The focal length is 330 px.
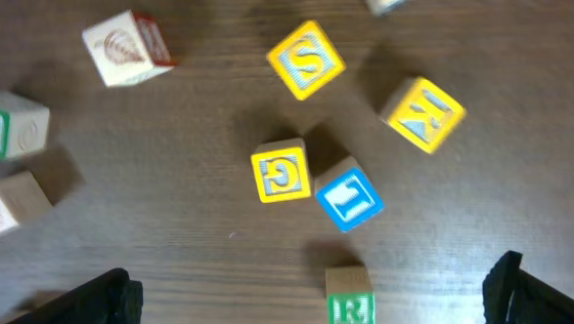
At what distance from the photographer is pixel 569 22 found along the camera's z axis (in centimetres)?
18.7

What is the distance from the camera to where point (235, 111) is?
0.708ft

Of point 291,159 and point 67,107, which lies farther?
point 67,107

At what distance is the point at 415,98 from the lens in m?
0.176

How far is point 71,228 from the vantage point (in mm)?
248

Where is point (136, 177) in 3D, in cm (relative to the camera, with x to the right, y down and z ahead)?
(-10.5, 1.1, 23.3)

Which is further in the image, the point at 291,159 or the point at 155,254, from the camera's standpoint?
the point at 155,254

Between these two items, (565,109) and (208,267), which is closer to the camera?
(565,109)

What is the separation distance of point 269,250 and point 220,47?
0.463 ft

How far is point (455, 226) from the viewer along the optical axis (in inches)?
8.78

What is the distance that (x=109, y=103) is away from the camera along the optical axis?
0.221m

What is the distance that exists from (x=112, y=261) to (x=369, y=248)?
0.633ft

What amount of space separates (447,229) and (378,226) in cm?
4.8

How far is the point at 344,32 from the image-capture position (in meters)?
0.198

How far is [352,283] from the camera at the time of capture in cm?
21.9

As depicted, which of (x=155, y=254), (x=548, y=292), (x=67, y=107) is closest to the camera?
(x=548, y=292)

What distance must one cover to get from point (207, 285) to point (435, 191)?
17.9cm

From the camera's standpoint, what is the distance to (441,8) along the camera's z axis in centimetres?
19.1

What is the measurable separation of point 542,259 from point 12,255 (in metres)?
0.392

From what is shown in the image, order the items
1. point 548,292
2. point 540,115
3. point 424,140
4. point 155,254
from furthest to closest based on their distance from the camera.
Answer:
point 155,254 → point 540,115 → point 424,140 → point 548,292

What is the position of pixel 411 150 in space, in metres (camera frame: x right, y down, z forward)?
(0.081, -0.008, 0.212)

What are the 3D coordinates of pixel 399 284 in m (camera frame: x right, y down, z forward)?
(0.082, 0.089, 0.238)

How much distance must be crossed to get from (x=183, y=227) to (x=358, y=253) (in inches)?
4.99
